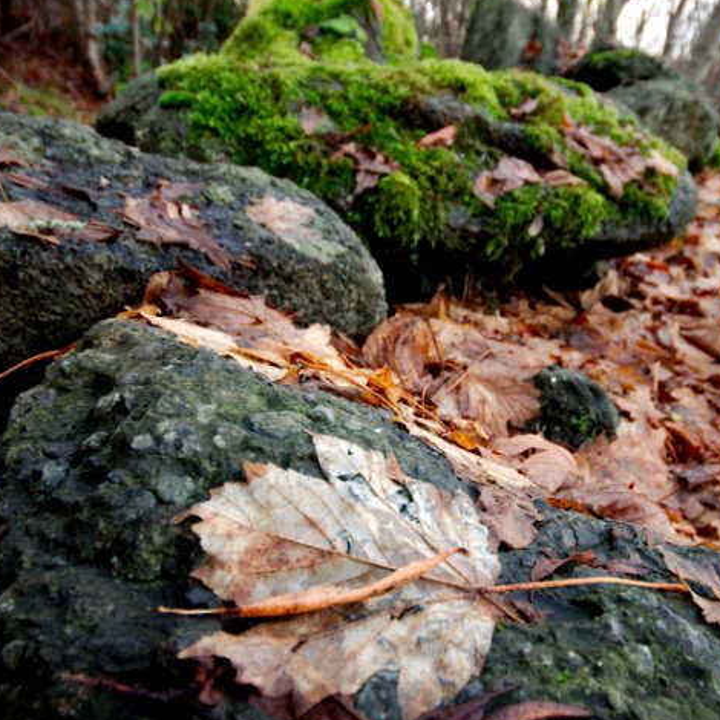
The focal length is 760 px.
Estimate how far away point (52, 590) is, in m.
0.36
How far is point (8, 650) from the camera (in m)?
0.35
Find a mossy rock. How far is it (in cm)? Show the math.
Position in the image: (396, 146)
Opposite edges: (147, 77), (685, 224)
Size in pixels = √((685 - 147)² + (224 - 77)²) = 558 px
Real size ≈ 72.0 cm
Distance from the camera = focal length · real size / size in pixels = 760 · 72.0 / 558 = 98.1 cm
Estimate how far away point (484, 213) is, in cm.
95.4
